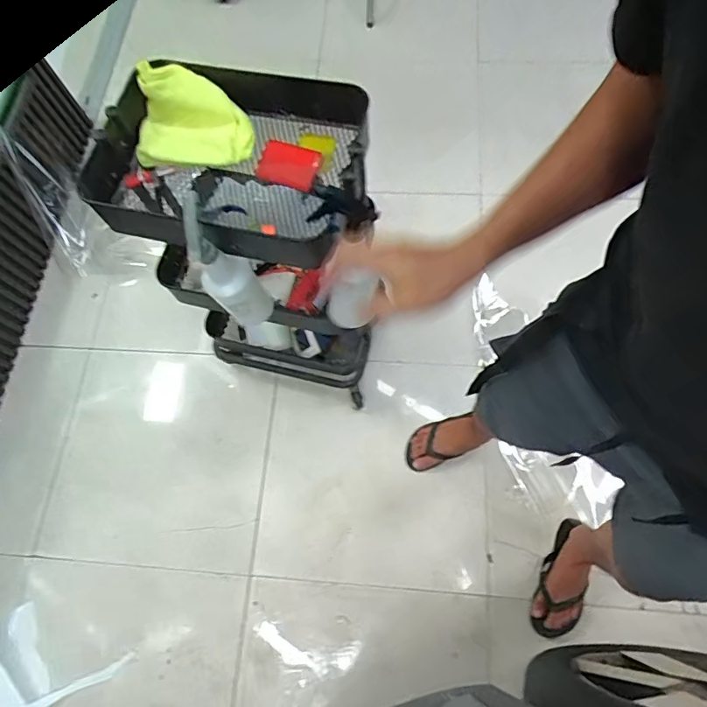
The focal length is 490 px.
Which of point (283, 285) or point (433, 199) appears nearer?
point (283, 285)

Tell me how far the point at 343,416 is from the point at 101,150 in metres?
0.851

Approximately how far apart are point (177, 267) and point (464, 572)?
40.18 inches

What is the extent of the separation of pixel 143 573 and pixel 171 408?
44.5cm

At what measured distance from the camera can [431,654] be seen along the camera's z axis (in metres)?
1.183

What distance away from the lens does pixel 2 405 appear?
1450 mm

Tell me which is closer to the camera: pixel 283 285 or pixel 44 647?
pixel 283 285

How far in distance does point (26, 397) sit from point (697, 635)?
6.242 ft

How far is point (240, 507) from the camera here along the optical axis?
4.368 feet

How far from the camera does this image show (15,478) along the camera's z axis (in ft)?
4.627

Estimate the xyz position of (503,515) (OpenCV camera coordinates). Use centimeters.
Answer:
(39.3, 42.5, 127.9)

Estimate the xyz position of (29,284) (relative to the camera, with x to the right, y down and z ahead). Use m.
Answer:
(-1.011, -0.214, 1.524)

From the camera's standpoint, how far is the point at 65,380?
1.494 m

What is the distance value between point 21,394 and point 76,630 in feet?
2.274

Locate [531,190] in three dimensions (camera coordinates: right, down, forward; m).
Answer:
(0.164, -0.150, 0.449)

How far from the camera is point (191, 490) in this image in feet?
4.454

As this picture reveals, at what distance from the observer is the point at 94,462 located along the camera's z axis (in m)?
1.440

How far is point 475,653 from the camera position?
117.3 centimetres

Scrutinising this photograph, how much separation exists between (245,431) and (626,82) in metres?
1.234

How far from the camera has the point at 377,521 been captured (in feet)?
4.163

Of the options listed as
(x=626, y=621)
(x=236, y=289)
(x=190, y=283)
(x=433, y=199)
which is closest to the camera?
(x=236, y=289)

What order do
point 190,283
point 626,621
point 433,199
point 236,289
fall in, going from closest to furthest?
point 236,289 < point 190,283 < point 626,621 < point 433,199

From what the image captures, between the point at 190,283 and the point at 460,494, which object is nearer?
the point at 190,283
